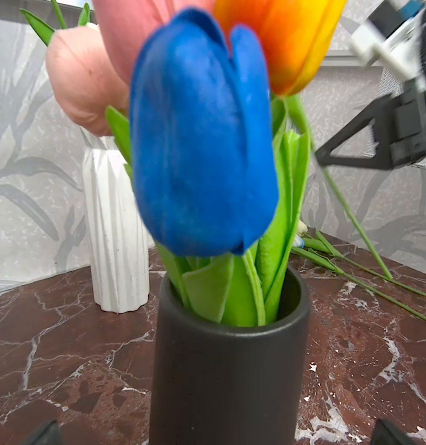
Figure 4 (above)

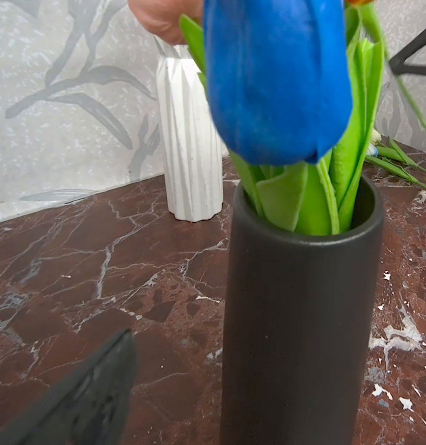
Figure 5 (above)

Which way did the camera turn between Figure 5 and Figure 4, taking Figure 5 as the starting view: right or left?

right

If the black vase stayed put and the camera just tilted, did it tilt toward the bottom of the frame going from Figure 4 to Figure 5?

yes

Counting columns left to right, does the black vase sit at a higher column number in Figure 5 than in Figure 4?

yes

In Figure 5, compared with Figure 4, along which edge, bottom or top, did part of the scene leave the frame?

top

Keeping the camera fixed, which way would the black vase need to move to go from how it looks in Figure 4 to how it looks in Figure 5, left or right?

right

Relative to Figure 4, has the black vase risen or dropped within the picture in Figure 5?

risen

